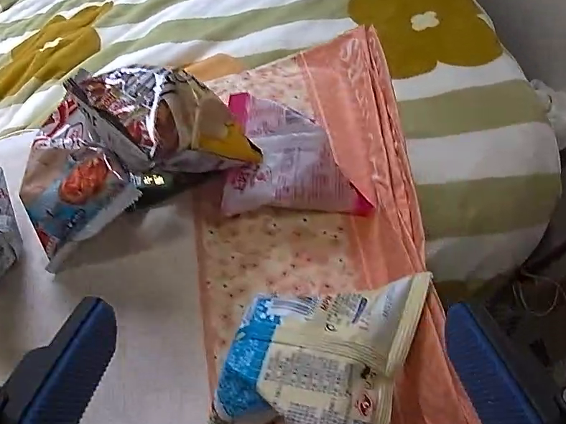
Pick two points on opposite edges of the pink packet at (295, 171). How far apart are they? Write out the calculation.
Real span ≈ 7.1 cm
Endpoints: (295, 110), (296, 209)
Span in pixels = √((296 - 295)² + (209 - 110)²) = 99 px
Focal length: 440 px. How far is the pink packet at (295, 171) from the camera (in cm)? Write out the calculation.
Depth = focal length × real span / span in pixels = 440 × 7.1 / 99 = 31.6 cm
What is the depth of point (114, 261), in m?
0.323
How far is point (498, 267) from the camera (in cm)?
57.0
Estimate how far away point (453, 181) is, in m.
0.544
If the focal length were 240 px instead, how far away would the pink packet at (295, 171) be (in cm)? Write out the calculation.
Depth = focal length × real span / span in pixels = 240 × 7.1 / 99 = 17.2 cm
